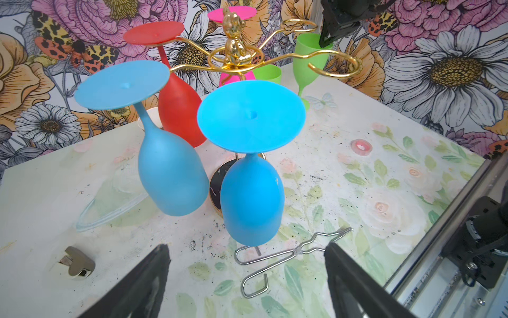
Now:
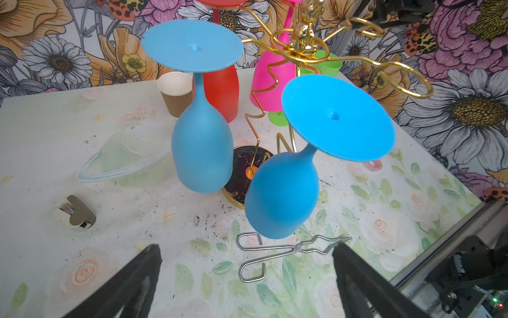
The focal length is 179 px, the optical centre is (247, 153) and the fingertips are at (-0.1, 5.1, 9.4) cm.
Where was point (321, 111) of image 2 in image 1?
[239, 113]
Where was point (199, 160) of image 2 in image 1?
[166, 185]
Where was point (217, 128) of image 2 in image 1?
[177, 151]
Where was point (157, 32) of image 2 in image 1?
[92, 82]
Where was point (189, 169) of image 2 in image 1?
[160, 195]
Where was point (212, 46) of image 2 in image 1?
[139, 80]
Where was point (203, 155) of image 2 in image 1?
[168, 179]
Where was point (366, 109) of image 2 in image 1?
[283, 100]
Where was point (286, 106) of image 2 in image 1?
[201, 120]
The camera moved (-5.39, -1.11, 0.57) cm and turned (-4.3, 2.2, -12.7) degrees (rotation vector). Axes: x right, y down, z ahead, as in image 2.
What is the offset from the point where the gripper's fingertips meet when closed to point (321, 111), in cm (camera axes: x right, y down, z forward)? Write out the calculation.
In image 1: (239, 113)
Lens distortion: small
Corrected for the turn = (239, 113) rotated by (4.3, -2.2, 12.7) degrees = (243, 97)
Shift in x = 243 − 321 = -78 px
Pixels from centre = 243 − 247 = -4 px
Depth = (focal length × move right − pixels from centre × move ahead) ÷ shift = (179 × (-5.39) − (-4) × 0.57) ÷ (-78) = (-964.81 − (-2.28)) ÷ (-78) = -962.53 ÷ (-78) = 12.3 cm
Right of the camera ≈ 5.1 cm
Down from the camera ≈ -2.7 cm
Offset = (right, down, depth) − fingertips = (5.1, -2.7, 12.3) − (-0.1, 5.1, 9.4) = (5.2, -7.8, 2.9) cm
Between the fingers? no
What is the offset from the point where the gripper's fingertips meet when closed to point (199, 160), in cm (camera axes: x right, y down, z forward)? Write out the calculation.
In image 1: (166, 185)
Lens distortion: small
Corrected for the turn = (166, 185) rotated by (4.3, -2.2, 12.7) degrees = (155, 152)
Shift in x = 155 − 199 = -44 px
Pixels from centre = 155 − 247 = -92 px
Depth = (focal length × move right − pixels from centre × move ahead) ÷ shift = (179 × (-5.39) − (-92) × 0.57) ÷ (-44) = (-964.81 − (-52.44)) ÷ (-44) = -912.37 ÷ (-44) = 20.7 cm
Right of the camera = (x − centre x) × depth ÷ focal length = (199 − 247) × 20.7 ÷ 179 = -5.6 cm
Down from the camera = (y − centre y) × depth ÷ focal length = (160 − 153) × 20.7 ÷ 179 = 0.8 cm
Offset = (right, down, depth) − fingertips = (-5.6, 0.8, 20.7) − (-0.1, 5.1, 9.4) = (-5.5, -4.3, 11.3) cm
Between the fingers? no
